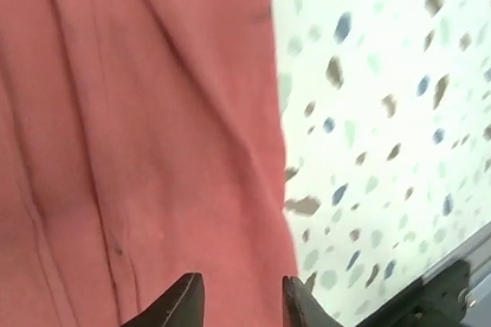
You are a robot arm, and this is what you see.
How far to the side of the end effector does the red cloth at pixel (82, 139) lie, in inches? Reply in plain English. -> Relative to the jaws, the side-to-side position of the red cloth at pixel (82, 139) is 2.7 in to the left.
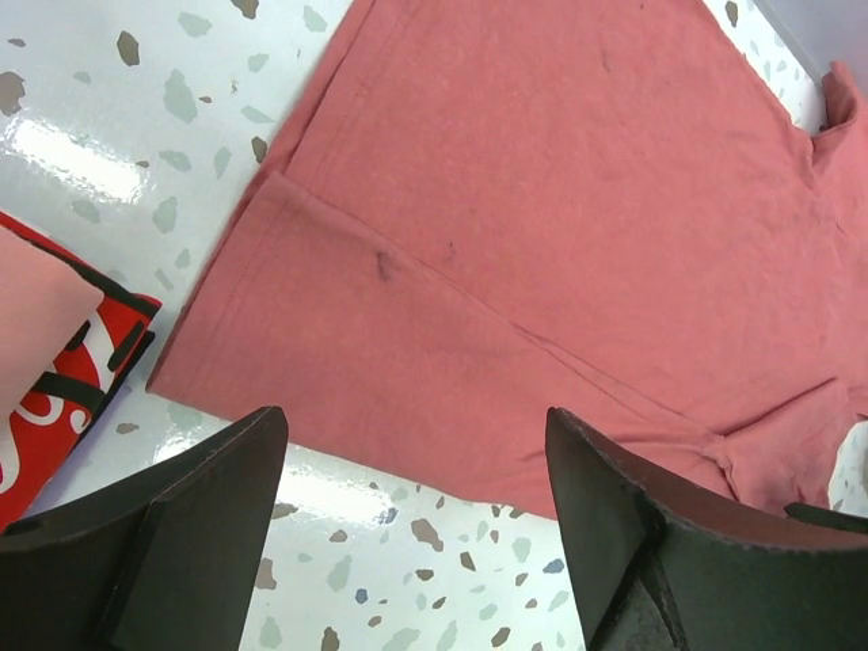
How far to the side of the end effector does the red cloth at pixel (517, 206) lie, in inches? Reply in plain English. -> Relative to the jaws, the side-to-side position of the red cloth at pixel (517, 206) is 2.2 in to the right.
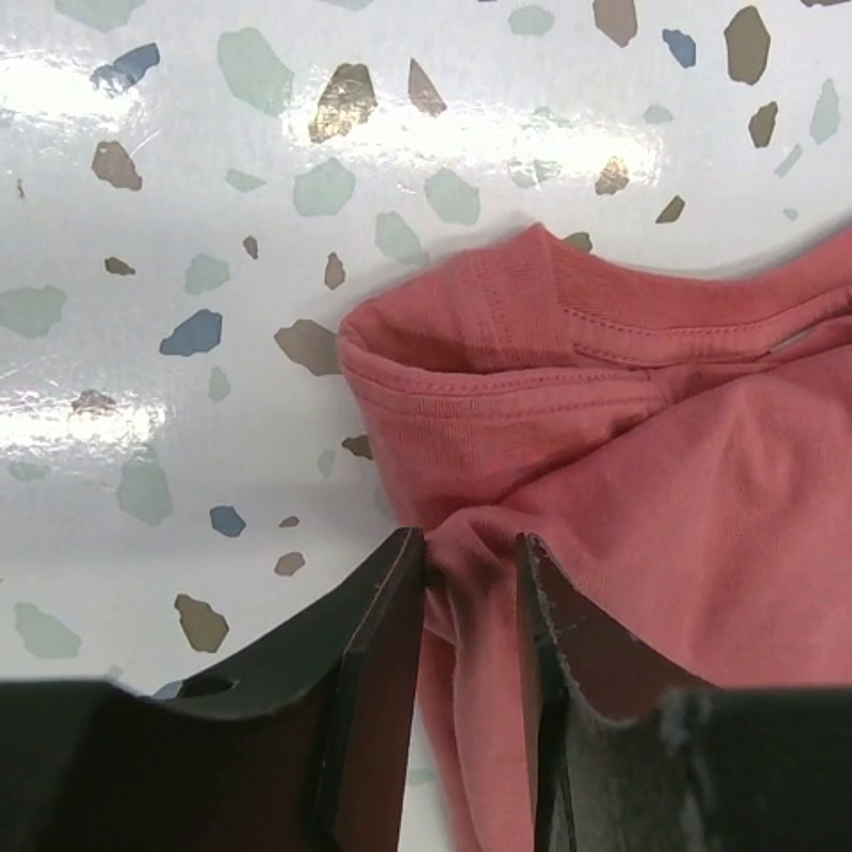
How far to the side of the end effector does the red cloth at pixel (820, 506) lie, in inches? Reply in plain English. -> Relative to the jaws, the side-to-side position of the red cloth at pixel (820, 506) is 3.8 in to the right.
